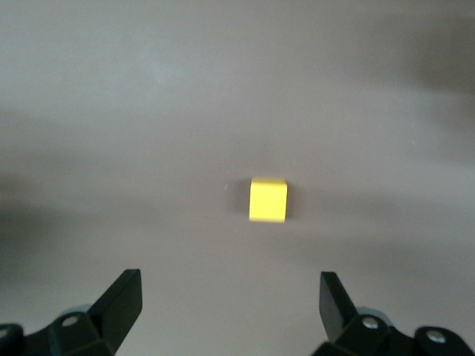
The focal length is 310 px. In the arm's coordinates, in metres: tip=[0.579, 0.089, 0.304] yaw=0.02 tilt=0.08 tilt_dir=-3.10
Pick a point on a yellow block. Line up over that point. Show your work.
Yellow block: at (268, 191)
Where the gripper would land: (258, 190)
Error right in the picture: about 0.014 m
Error up in the picture: about -0.001 m
Picture right, in the arm's axes = (cos(yaw), sin(yaw)) = (cos(0.02), sin(0.02)) = (1.000, 0.020)
Picture up, in the arm's axes = (-sin(yaw), cos(yaw)) = (-0.020, 1.000)
Move = error right * picture right + error up * picture up = 0.014 * (1.000, 0.020) + (-0.001) * (-0.020, 1.000) = (0.014, -0.001) m
Goal = tip + move = (0.579, 0.089) + (0.014, -0.001) = (0.593, 0.088) m
Length of the move = sqrt(0.014^2 + (-0.001)^2) = 0.014 m
Lined up before the move (within 0.02 m)? 0.014 < 0.02, so yes
